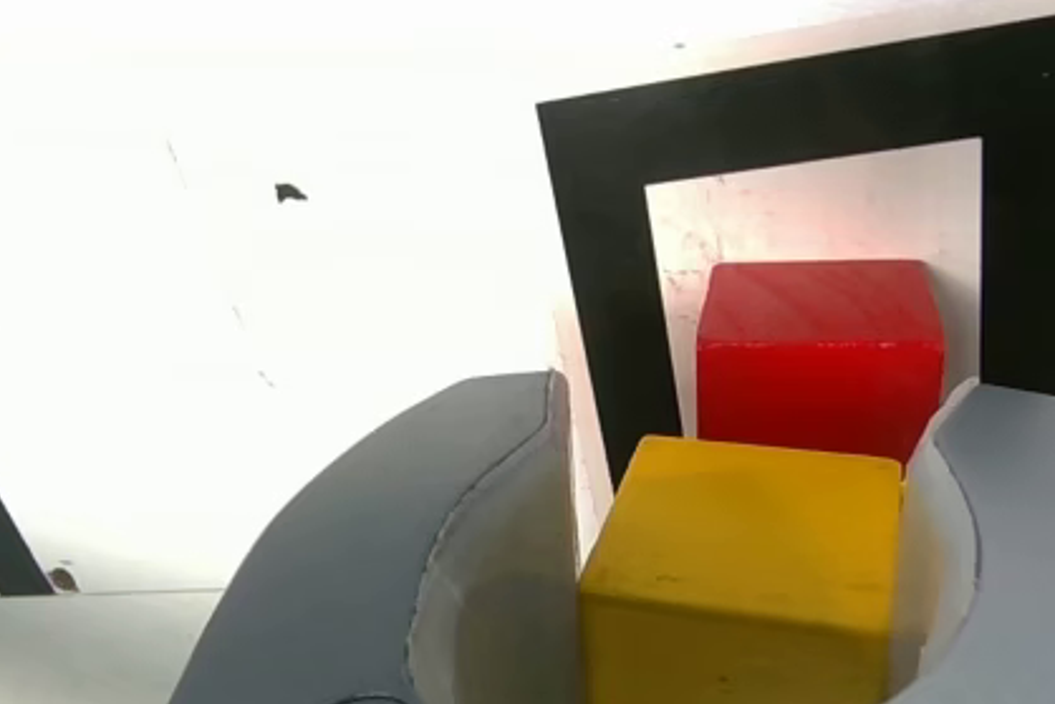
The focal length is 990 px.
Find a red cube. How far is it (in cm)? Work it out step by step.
Position in the image: (821, 354)
Edge pixels: (695, 360), (945, 360)
Span in the image = 945 - 695 = 250 px
True span: about 4.0 cm
Depth = focal length * true span / span in the image = 990 * 4.0 / 250 = 15.8 cm
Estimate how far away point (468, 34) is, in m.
0.183
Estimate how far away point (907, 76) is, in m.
0.173
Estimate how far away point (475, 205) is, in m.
0.200
